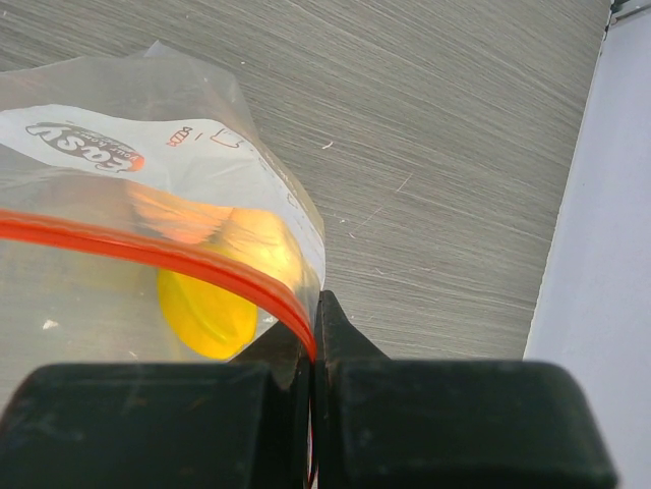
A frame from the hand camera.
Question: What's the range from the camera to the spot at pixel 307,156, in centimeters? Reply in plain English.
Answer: Along the camera's viewing axis, the spot at pixel 307,156 is 36.9 cm out.

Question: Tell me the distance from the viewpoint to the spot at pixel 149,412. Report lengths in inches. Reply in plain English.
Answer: The camera sees the spot at pixel 149,412 at a depth of 1.3 in.

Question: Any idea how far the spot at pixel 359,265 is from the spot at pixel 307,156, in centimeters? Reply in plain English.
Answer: Taking depth into account, the spot at pixel 359,265 and the spot at pixel 307,156 are 11.8 cm apart.

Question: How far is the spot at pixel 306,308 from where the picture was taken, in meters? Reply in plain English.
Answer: The spot at pixel 306,308 is at a depth of 0.122 m.

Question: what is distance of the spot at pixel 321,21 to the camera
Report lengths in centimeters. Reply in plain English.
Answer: The camera is separated from the spot at pixel 321,21 by 36.2 cm.

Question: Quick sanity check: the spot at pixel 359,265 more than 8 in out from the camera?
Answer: Yes.

